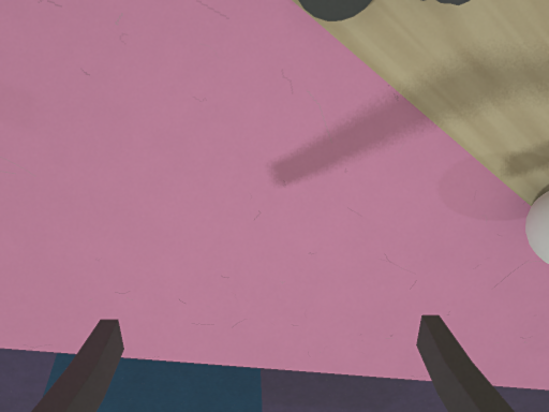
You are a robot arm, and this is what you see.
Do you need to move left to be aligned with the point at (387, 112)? nope
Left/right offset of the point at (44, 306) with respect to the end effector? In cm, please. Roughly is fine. left: 13 cm
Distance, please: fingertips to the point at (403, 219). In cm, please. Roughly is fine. 11 cm
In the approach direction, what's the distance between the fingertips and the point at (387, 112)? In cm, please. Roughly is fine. 7 cm
